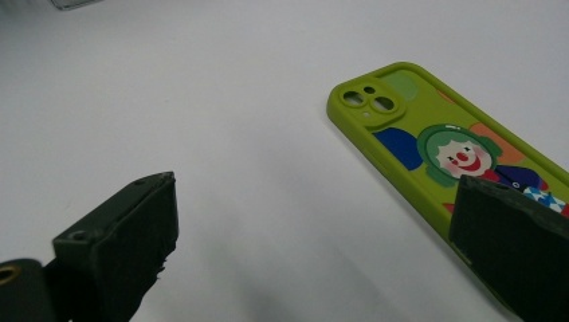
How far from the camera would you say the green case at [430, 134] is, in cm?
16.3 cm

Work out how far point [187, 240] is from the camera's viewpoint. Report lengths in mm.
137 mm

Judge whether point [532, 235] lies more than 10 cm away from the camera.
No

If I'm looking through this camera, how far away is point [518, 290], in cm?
6.9 cm

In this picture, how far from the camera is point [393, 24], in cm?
25.1 cm

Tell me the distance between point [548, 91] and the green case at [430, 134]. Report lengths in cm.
11.2 cm

